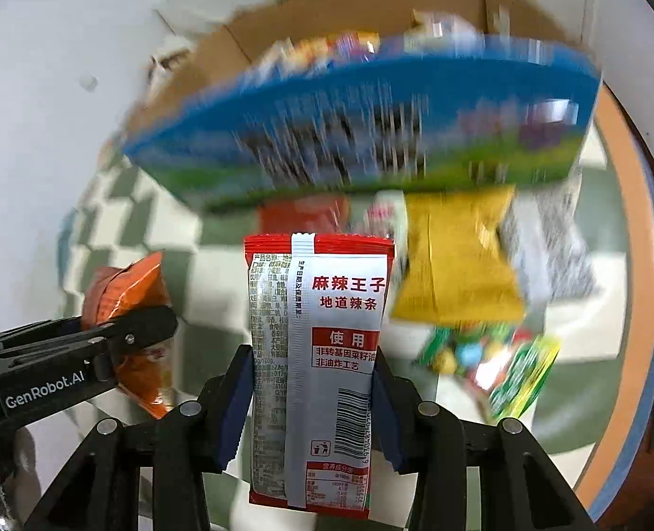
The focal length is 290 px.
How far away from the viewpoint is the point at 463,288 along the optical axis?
16.8cm

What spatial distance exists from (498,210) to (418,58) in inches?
4.58

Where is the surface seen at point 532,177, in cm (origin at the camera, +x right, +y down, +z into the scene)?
(15.4, -6.7, 17.1)

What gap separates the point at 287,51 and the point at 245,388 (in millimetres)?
341

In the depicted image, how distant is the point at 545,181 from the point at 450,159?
83mm

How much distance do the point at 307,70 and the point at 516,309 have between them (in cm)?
18.6

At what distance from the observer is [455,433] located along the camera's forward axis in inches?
2.45

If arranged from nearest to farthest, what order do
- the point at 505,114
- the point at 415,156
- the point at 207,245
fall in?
the point at 505,114, the point at 415,156, the point at 207,245

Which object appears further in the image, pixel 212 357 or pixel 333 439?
pixel 212 357

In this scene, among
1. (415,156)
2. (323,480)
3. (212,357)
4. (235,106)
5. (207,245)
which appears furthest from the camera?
(207,245)

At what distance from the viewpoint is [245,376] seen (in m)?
0.09

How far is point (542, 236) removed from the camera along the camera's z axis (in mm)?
160

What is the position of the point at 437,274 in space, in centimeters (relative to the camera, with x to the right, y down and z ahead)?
(7.0, 0.5, 17.6)

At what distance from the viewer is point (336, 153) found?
0.634 feet

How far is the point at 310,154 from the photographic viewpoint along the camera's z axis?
197 mm

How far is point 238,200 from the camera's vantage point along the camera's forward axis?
10.29 inches

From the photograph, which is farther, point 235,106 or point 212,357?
point 212,357

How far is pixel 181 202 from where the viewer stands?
27.8cm

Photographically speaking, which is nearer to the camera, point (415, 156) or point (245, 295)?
point (415, 156)

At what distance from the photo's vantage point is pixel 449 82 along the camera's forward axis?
0.401 ft

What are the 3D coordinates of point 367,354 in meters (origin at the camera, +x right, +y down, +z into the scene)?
(0.014, 0.031, 0.099)

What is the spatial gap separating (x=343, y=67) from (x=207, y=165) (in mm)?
140

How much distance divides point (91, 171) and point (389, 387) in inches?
48.09
